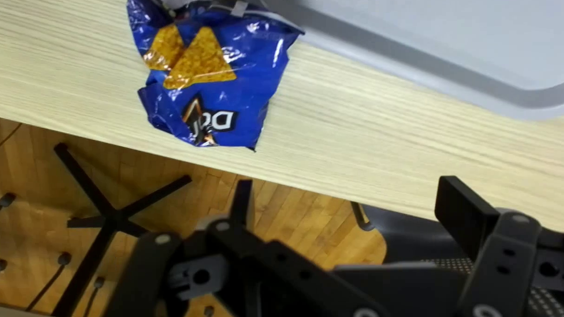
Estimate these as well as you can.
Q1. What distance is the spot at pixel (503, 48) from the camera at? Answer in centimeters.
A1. 25.8 centimeters.

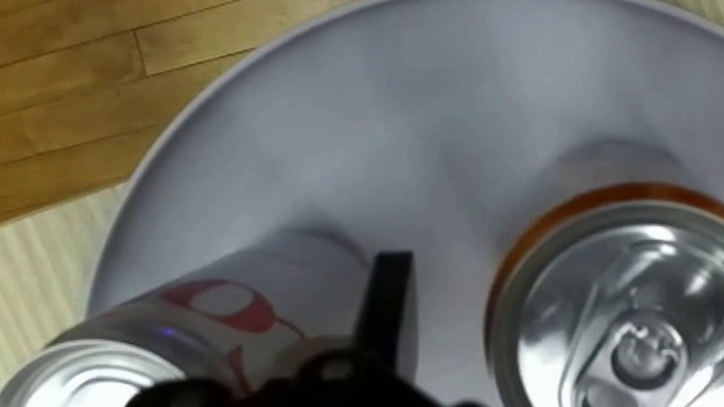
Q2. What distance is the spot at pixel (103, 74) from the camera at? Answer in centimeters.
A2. 108.2 centimeters.

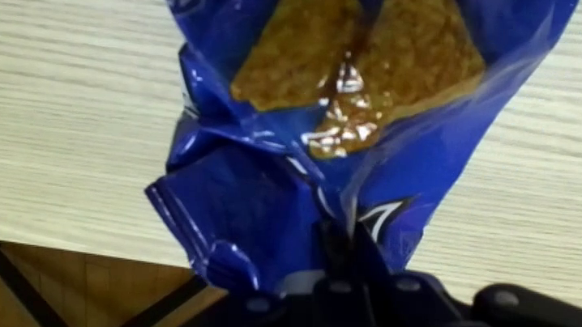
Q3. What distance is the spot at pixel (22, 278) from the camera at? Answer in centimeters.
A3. 133.9 centimeters.

